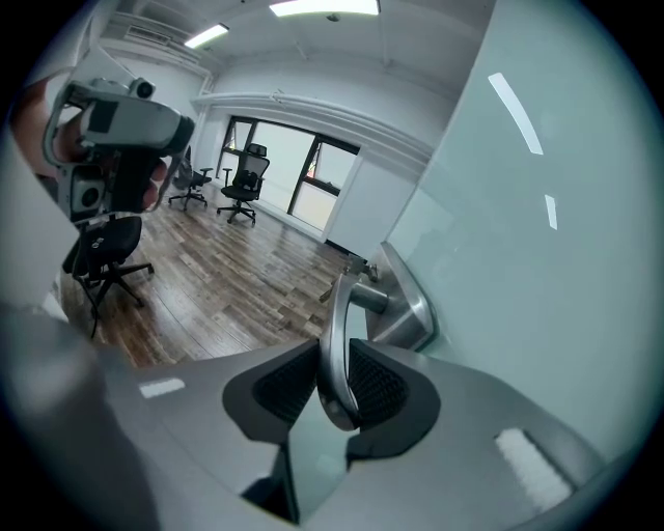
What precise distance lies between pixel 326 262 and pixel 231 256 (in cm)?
119.0

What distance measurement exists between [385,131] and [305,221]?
6.305 ft

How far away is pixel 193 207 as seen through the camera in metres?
1.764

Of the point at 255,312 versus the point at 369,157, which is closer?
the point at 255,312

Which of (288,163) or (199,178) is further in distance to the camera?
(288,163)

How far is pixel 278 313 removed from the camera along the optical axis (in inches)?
47.09

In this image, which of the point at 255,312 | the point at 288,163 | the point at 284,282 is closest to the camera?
the point at 255,312

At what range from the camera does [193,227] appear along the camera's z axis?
58.28 inches

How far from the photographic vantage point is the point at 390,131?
1.522m

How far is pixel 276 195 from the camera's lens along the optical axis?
107.61 inches

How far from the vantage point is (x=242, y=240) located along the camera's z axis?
1.744m

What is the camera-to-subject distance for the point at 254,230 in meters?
2.030

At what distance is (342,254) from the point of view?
103.20 inches

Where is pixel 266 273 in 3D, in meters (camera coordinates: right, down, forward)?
(-0.699, 0.115, 1.496)

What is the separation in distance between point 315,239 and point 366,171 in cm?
134.0

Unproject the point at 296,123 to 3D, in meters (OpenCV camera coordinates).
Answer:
(-0.647, -2.283, 2.045)

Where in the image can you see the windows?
(312,177)

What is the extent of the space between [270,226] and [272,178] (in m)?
1.063
